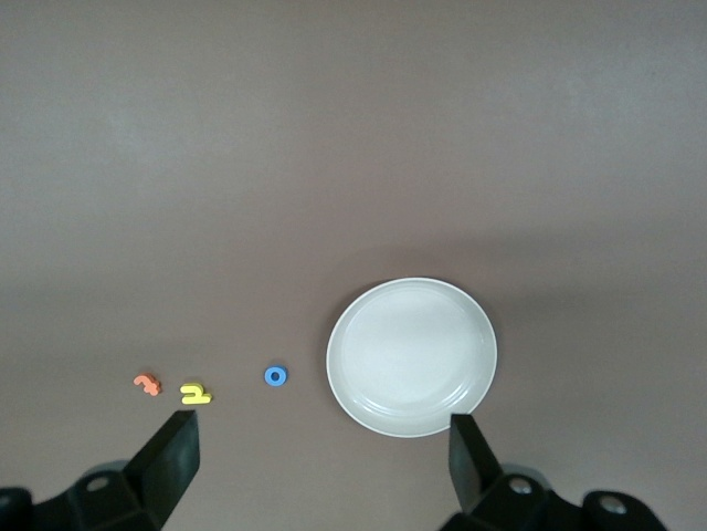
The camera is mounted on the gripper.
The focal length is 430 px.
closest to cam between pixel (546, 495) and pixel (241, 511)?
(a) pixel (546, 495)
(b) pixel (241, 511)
a

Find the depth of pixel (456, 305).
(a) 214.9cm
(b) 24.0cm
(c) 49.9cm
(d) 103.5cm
c

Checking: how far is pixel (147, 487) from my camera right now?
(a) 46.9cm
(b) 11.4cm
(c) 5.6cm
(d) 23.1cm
b

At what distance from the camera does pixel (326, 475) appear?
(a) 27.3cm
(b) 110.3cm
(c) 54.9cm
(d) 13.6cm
c

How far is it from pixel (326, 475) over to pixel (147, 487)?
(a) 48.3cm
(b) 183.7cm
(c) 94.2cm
a

